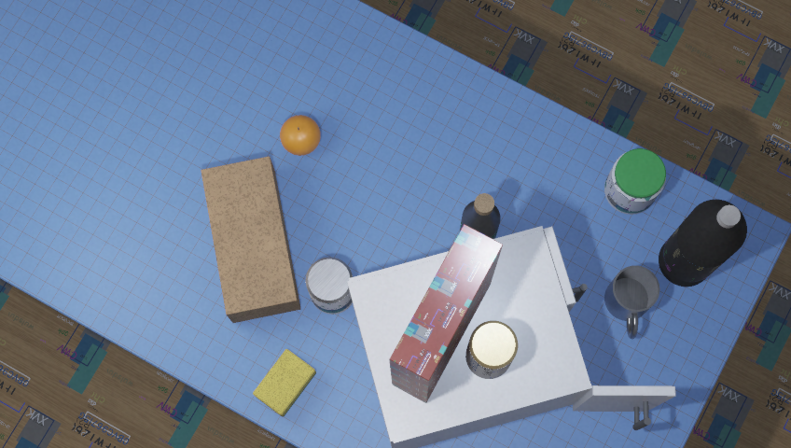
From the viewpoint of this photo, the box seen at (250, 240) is 2.09 m away.
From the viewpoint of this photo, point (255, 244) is 2.08 m away.
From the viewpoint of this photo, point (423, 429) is 1.86 m away.
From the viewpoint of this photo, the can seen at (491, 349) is 1.76 m away.
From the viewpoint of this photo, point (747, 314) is 2.13 m away.
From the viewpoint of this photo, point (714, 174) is 2.87 m away.
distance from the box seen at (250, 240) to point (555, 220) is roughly 0.51 m
